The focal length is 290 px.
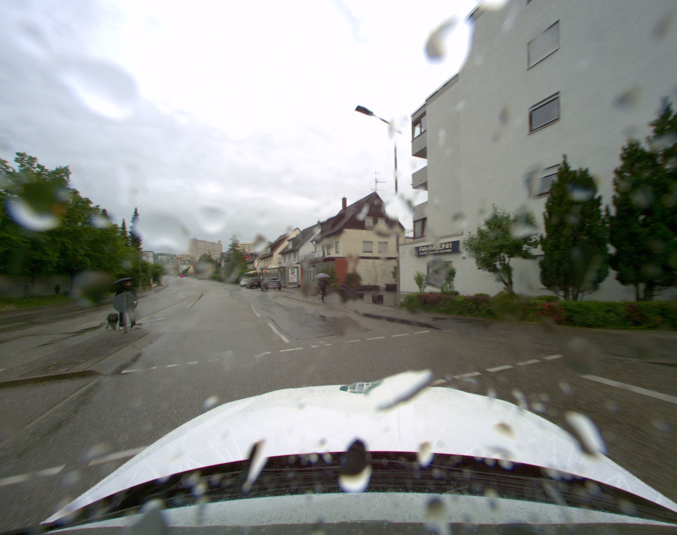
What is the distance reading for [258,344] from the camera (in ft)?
23.7

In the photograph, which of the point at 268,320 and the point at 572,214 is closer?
the point at 572,214

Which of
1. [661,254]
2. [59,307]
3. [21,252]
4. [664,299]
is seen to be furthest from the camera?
[59,307]

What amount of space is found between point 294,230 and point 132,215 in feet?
109

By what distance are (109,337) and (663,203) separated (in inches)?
598

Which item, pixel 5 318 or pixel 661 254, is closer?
pixel 661 254

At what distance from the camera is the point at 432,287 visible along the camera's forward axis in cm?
1745

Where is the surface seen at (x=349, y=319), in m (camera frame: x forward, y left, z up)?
(10.34, -0.42, -1.85)

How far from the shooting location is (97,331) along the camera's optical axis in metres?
10.9

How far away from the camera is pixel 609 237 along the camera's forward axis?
750cm

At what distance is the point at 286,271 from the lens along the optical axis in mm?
47091

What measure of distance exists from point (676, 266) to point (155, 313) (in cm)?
2001

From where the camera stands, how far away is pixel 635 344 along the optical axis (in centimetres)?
524

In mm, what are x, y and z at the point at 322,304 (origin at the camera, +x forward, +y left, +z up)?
(16384, 852, -2036)

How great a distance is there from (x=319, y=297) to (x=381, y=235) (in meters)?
13.4

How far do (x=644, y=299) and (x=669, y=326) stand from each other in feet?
2.49

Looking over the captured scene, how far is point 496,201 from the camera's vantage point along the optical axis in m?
13.3

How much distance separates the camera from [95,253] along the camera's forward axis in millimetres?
29432

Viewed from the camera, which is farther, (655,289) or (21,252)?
(21,252)

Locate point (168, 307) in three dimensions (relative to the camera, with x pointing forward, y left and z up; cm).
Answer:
(1961, 1085, -259)

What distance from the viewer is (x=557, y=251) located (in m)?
7.38

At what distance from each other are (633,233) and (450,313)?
5.32 m

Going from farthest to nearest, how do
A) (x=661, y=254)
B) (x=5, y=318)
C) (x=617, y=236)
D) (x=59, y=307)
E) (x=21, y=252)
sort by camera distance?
(x=59, y=307) > (x=21, y=252) > (x=5, y=318) > (x=617, y=236) > (x=661, y=254)
